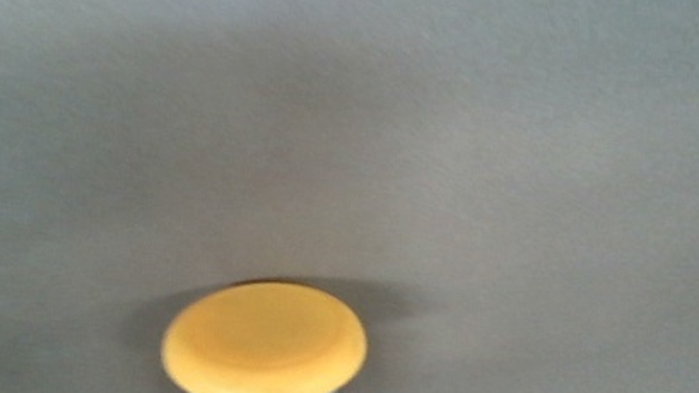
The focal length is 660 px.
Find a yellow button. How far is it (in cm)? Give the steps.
Position in the image: (258, 347)
Endpoints: (163, 348), (364, 348)
Size in the image = 364 - 163 = 201 px
Actual size ≈ 3.9 cm
Depth = focal length * actual size / size in the image = 660 * 3.9 / 201 = 12.8 cm
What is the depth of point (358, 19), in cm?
12.3
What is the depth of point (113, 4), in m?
0.120
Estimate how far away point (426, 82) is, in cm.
12.9
